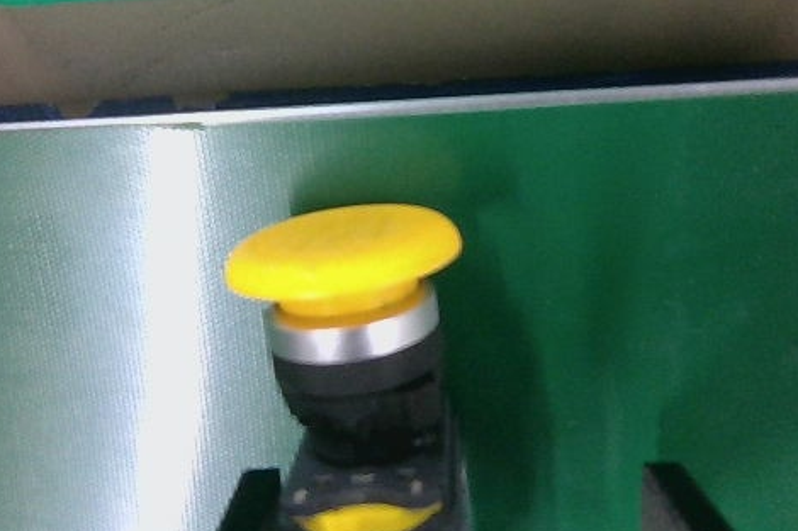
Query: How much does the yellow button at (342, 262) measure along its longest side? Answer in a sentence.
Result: In the real world, the longest dimension of the yellow button at (342, 262) is about 4.0 centimetres.
